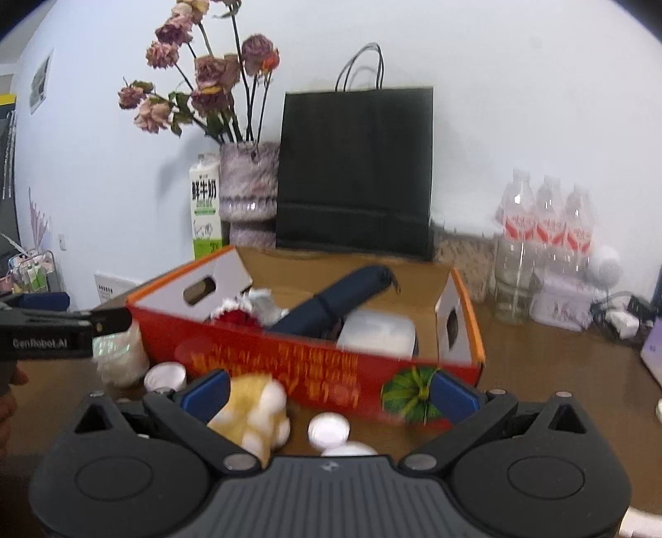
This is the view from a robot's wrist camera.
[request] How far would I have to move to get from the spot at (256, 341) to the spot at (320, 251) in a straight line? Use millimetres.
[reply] 316 millimeters.
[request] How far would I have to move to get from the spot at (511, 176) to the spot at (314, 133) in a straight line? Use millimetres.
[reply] 359 millimeters.
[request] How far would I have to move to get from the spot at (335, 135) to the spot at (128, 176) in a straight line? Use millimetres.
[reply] 755 millimeters.
